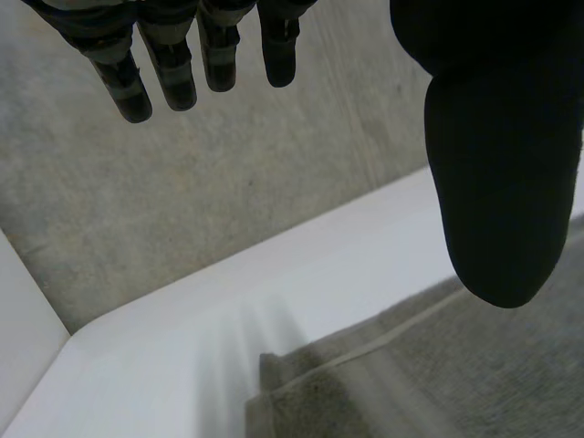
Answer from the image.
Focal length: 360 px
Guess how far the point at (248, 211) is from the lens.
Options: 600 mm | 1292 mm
600 mm
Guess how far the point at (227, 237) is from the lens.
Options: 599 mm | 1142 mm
599 mm
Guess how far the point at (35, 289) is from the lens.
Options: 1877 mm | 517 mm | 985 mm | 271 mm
517 mm
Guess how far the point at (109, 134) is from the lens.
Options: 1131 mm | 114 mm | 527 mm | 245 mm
527 mm
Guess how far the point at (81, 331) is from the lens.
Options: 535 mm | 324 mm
535 mm
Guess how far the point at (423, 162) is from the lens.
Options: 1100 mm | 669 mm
669 mm
